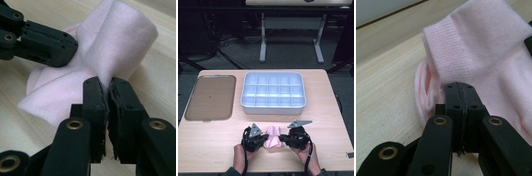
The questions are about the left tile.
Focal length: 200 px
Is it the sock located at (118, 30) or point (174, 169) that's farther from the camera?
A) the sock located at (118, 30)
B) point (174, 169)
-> A
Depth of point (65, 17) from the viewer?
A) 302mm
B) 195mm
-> B
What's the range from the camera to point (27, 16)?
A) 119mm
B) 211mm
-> B
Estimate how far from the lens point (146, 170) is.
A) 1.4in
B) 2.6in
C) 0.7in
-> B
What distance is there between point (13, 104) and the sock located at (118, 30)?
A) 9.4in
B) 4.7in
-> B
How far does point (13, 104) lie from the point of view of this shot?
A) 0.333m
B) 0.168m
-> B
